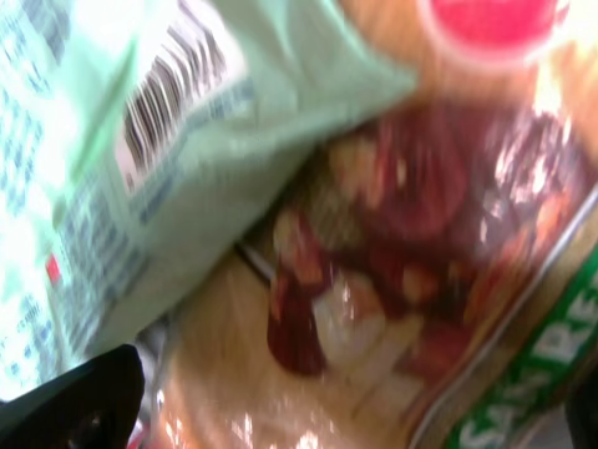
### If the snack pack located at x=477, y=230 is tapped gently on its left side as the camera sees it, so it shifts a bit, are the green packet located at x=142, y=111 and the snack pack located at x=477, y=230 further apart or closer together afterwards?
Further apart

### Once the photo is flipped top to bottom, which side of the frame holds the snack pack located at x=477, y=230, right or left?
Right

### Scanning the photo from top to bottom, do you reach the snack pack located at x=477, y=230 before the green packet located at x=142, y=111?
No

### Which of the snack pack located at x=477, y=230 or the green packet located at x=142, y=111 sits with a smaller gap to the image's lower border?
The snack pack

### Suppose the robot wants the green packet located at x=142, y=111 to leave its view as fast as possible. Should it rotate the camera right or left?
Right

